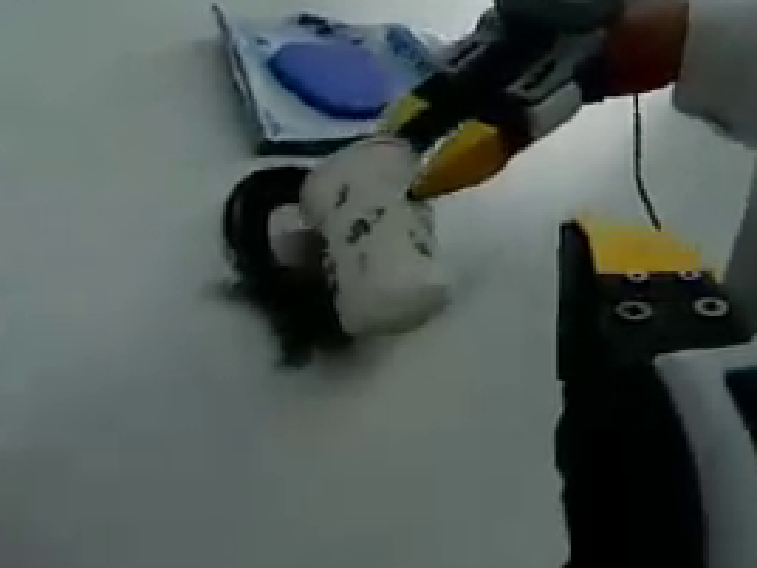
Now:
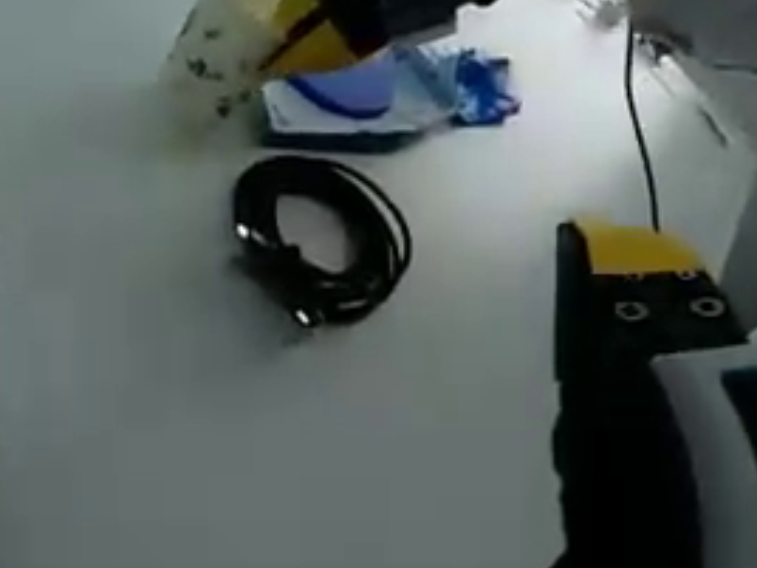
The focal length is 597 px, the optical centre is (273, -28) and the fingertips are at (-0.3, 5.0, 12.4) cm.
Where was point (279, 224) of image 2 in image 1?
[272, 236]
